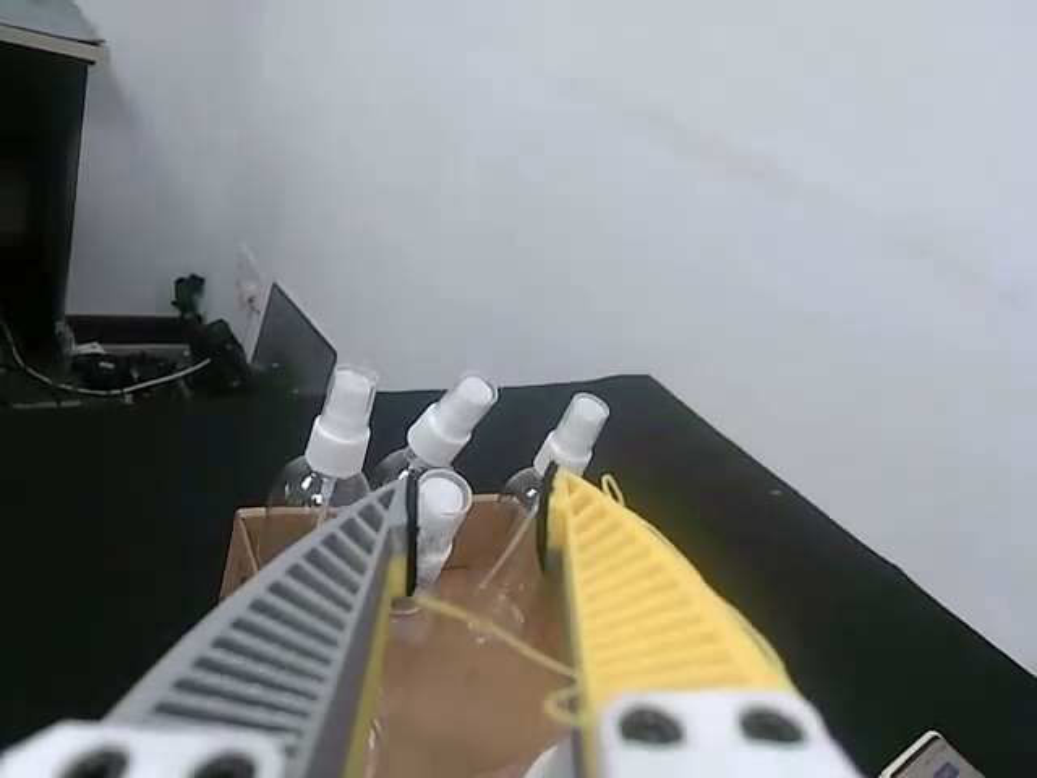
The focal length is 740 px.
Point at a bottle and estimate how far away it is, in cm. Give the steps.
Position in the image: (441, 430)
Endpoints: (417, 422), (456, 455)
Size in pixels = sqrt((456 - 417)^2 + (455 - 422)^2) = 51 px
Actual size ≈ 2.2 cm
Depth = focal length * actual size / size in pixels = 740 * 2.2 / 51 = 31.9 cm
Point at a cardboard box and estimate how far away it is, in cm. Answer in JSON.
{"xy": [459, 713], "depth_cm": 34.2}
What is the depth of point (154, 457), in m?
0.42
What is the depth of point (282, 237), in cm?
142.1
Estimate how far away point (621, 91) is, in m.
0.76
